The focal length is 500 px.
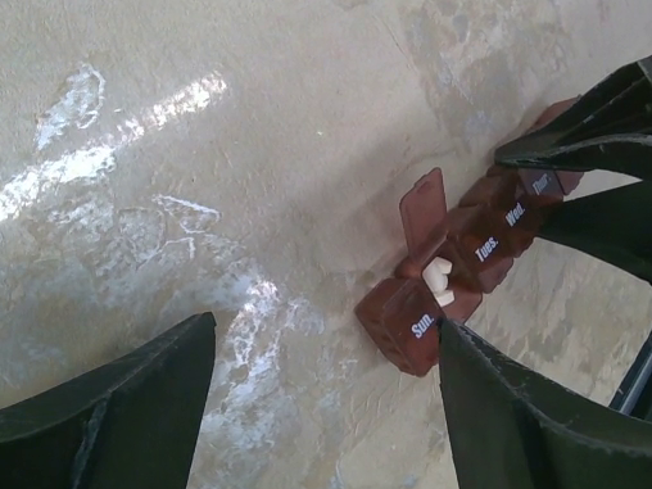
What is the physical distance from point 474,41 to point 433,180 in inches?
4.46

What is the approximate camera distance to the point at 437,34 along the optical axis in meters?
0.259

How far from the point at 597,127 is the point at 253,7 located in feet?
0.535

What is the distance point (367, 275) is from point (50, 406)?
162 millimetres

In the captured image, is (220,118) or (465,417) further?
(220,118)

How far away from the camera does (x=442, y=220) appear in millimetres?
228

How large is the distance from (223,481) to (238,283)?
0.077m

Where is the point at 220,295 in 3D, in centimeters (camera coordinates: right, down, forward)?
(-4.1, 2.0, 19.6)

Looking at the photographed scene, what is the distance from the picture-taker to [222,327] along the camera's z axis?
196mm

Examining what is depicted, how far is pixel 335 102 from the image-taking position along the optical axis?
22.5cm

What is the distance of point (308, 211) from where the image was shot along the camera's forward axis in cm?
21.7

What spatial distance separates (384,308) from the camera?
21.0cm

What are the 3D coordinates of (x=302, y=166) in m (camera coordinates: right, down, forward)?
(-0.010, -0.034, 0.216)

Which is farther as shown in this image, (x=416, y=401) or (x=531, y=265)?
(x=531, y=265)

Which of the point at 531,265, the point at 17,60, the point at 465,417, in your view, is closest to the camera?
the point at 465,417

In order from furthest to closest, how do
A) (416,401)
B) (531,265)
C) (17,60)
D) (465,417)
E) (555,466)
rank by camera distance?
(531,265), (416,401), (17,60), (465,417), (555,466)

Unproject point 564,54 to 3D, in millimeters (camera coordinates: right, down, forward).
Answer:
(156, -124, 318)

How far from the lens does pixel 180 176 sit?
189 mm

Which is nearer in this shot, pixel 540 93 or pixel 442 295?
pixel 442 295

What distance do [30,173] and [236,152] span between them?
0.071 metres

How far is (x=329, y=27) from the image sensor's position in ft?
0.735

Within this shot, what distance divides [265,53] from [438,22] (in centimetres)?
10.5

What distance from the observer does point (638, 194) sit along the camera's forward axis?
0.820ft
